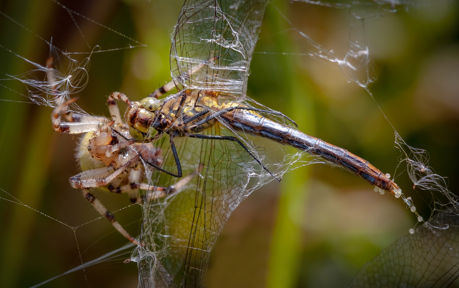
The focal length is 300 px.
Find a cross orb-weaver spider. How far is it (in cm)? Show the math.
Pixel: (111, 157)
Opposite edges: (67, 101), (140, 244)
Apparent size = sqrt((140 - 67)**2 + (244 - 101)**2) = 161 px
Physical size ~ 1.8 cm
Distance from the camera = focal length * physical size / apparent size = 300 * 1.8 / 161 = 3.4 cm
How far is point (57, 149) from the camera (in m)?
0.04
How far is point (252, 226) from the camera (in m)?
0.04
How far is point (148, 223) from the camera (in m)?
0.04
